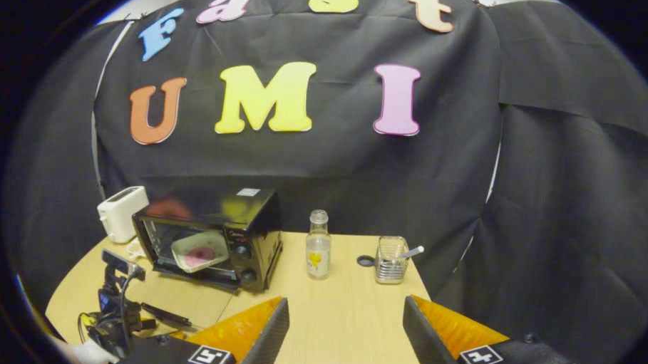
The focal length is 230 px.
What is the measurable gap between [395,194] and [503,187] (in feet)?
1.502

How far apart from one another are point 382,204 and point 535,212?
58.2cm

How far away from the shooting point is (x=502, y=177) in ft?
2.301

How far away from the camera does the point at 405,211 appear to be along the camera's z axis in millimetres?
814

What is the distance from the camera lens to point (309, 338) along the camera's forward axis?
0.334 metres

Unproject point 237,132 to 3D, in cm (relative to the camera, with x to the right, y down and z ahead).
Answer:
(-30.6, -20.9, 75.9)

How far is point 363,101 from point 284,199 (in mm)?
481

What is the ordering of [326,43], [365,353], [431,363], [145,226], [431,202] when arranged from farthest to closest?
[431,202] > [326,43] > [145,226] > [365,353] > [431,363]

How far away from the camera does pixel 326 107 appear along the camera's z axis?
2.417ft

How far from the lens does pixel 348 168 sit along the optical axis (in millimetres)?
783

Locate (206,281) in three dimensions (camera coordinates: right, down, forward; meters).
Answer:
(-0.293, 0.259, 0.452)

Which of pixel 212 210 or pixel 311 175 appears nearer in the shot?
pixel 212 210

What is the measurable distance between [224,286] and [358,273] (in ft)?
1.114

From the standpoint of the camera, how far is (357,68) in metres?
0.696

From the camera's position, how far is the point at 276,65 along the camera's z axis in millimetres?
699

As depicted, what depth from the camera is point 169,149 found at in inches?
28.94

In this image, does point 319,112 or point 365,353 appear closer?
point 365,353

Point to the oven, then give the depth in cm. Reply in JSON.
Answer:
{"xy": [209, 237], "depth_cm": 55.7}
